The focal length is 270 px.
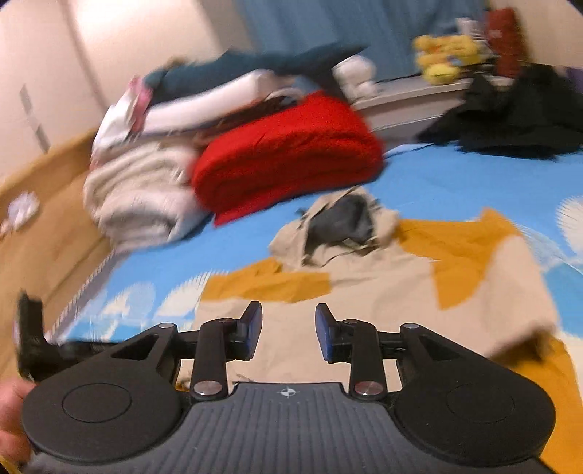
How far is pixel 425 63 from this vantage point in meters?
0.98

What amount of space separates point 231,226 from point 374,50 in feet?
4.96

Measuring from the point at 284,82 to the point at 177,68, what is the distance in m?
0.47

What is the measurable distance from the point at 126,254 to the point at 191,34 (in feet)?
3.57

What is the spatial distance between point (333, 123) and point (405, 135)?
411 mm

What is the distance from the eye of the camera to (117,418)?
4.0 centimetres

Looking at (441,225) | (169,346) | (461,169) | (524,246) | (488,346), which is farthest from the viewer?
(461,169)

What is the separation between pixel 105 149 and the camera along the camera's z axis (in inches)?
33.50

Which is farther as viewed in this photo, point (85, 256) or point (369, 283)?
point (85, 256)

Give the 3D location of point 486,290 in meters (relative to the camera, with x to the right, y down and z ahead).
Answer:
(0.268, 0.060, 0.298)

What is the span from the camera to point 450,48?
33.96 inches

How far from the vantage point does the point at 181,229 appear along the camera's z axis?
0.88 metres

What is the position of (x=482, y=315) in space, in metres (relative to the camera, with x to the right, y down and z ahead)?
(0.244, 0.088, 0.275)

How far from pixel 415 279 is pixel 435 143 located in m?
0.64

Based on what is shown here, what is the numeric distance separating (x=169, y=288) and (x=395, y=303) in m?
0.59

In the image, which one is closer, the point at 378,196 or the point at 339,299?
the point at 339,299

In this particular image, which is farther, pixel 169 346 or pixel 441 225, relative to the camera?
pixel 441 225

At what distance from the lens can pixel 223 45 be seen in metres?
1.05

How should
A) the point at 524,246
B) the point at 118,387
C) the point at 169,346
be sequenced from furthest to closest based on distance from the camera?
the point at 524,246
the point at 169,346
the point at 118,387

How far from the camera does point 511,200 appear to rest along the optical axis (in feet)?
1.46

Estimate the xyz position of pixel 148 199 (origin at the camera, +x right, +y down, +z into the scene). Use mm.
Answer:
(-499, -164, 866)

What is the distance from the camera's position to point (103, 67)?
1.06 metres

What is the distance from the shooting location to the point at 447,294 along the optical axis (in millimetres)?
336
